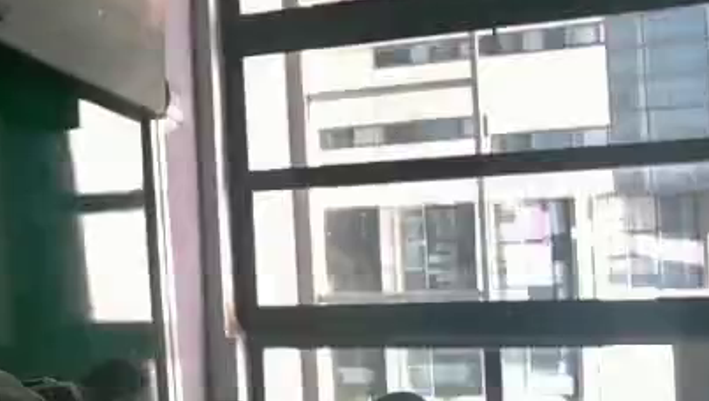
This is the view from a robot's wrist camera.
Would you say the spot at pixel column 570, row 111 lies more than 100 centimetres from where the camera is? Yep.
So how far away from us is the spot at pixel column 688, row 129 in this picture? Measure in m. 1.823 metres.
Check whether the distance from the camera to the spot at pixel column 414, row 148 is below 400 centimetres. Yep.
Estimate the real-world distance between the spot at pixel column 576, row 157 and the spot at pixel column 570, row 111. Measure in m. 0.108 metres.
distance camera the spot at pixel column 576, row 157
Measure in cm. 187.0 centimetres.
